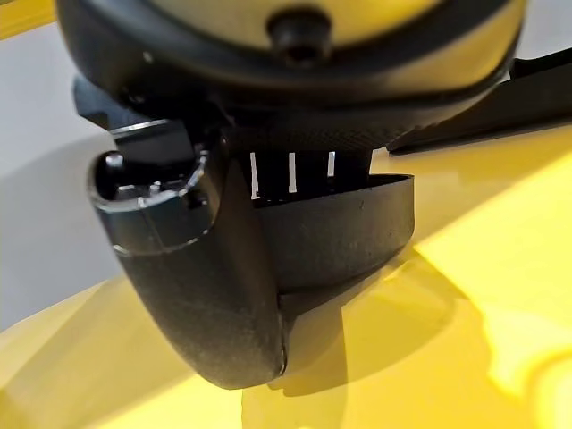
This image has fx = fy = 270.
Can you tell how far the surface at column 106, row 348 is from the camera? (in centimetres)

Around 17.2cm.

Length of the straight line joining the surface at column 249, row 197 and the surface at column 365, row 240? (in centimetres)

Around 4.5cm.

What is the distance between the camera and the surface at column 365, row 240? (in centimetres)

Around 9.2cm.

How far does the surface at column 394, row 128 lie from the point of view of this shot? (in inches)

Around 2.5in.

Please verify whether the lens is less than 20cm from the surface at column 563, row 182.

Yes.

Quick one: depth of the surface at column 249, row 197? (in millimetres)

Around 68mm.

